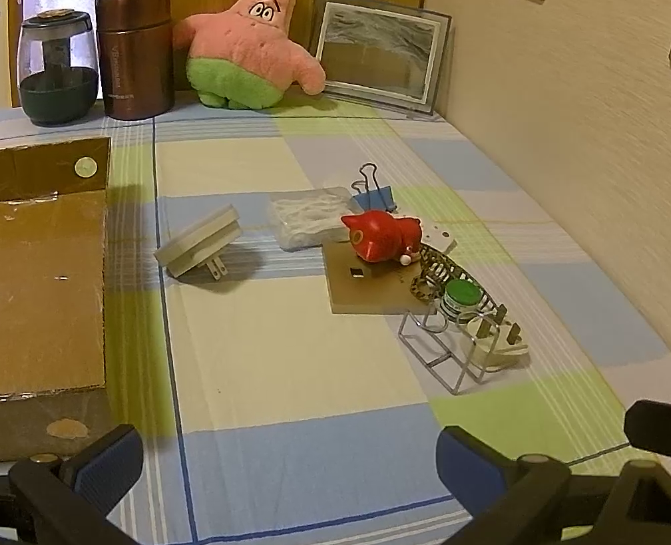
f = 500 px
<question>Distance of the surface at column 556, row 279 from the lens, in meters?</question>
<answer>0.484 meters.</answer>
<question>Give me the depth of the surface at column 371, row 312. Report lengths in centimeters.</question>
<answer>40.3 centimeters, roughly.</answer>
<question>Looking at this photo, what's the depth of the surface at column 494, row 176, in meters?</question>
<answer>Close to 0.652 meters.</answer>
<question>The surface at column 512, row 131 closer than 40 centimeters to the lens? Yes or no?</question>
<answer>No</answer>
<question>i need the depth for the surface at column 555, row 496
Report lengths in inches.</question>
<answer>Approximately 3.1 inches.</answer>
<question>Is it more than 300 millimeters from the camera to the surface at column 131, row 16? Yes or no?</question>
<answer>Yes</answer>
